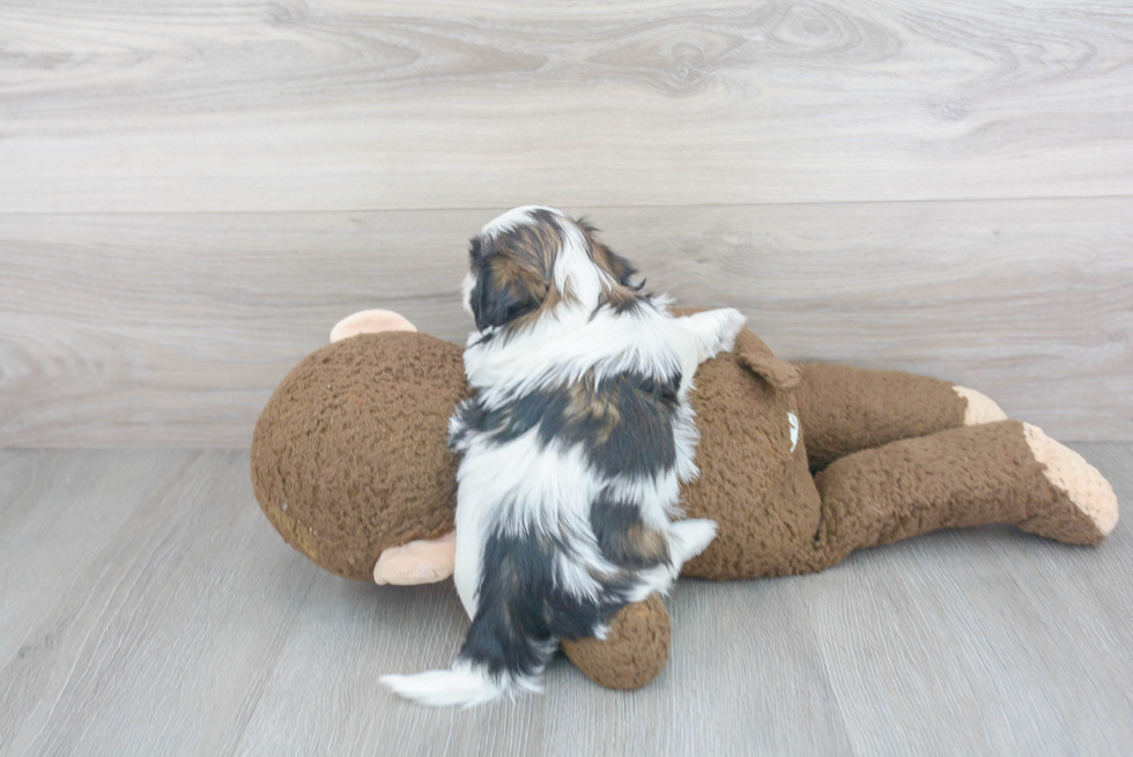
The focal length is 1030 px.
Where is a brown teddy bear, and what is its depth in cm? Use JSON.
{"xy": [749, 461], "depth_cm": 60.9}
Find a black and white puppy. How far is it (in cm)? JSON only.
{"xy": [565, 448], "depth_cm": 53.6}
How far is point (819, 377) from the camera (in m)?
0.70
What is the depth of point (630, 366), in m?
0.56
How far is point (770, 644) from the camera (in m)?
0.58
